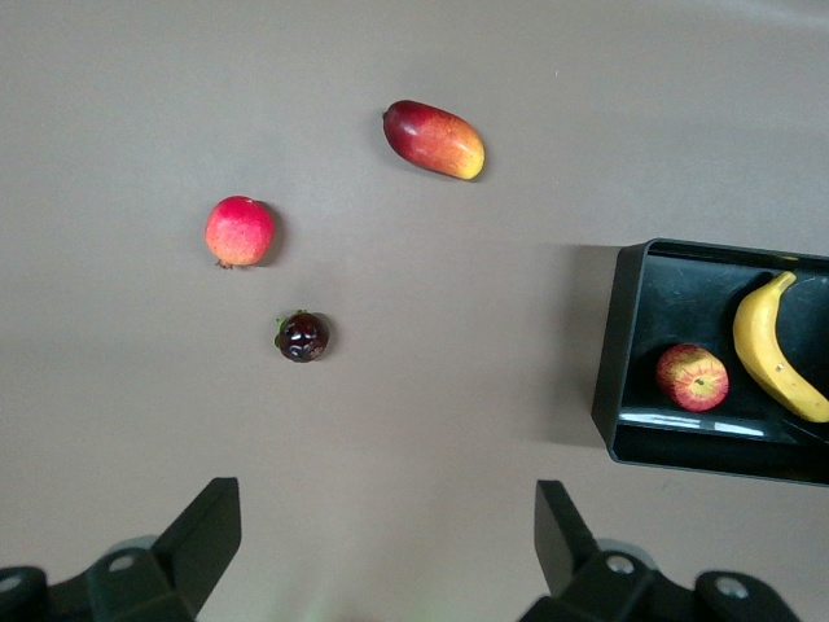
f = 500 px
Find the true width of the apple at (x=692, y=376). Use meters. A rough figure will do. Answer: 0.08 m
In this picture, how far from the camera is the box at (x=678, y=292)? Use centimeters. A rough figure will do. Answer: 61 cm
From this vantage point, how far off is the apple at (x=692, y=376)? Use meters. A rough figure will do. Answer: 0.56 m
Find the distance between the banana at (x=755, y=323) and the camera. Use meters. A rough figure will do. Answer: 0.58 m
